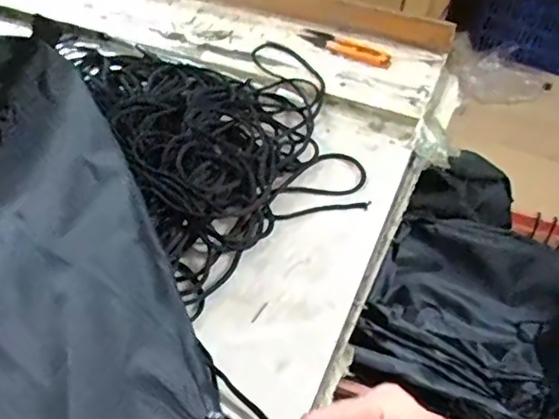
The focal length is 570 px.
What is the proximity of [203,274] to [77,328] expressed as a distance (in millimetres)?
153

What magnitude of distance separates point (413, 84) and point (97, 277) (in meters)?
0.371

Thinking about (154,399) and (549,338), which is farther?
(549,338)

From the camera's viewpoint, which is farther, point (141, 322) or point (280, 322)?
point (280, 322)

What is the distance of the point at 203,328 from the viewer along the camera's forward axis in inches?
15.23

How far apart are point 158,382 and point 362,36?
1.445 feet

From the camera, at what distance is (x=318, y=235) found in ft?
1.450

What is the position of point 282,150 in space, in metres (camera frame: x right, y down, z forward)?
(0.003, -0.051, 0.492)

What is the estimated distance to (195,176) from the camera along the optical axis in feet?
1.472

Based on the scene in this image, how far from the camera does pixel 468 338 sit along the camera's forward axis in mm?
904

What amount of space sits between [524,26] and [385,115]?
1311 millimetres

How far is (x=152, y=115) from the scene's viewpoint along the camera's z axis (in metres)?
0.484

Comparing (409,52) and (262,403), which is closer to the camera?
(262,403)

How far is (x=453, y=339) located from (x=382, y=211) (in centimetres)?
48.0

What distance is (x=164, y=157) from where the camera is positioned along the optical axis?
17.86 inches

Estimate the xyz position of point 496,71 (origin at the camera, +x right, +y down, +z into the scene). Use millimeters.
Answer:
(631, -403, 1652)

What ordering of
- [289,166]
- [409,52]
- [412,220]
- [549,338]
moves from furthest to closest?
[549,338], [412,220], [409,52], [289,166]

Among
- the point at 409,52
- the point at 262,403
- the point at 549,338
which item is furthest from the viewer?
the point at 549,338

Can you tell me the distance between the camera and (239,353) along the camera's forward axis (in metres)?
0.383

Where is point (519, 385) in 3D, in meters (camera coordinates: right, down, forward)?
(0.361, 0.264, 0.870)

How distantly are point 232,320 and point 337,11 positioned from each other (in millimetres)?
363

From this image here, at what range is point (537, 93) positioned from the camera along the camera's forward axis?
5.336 feet

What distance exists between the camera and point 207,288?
410 millimetres
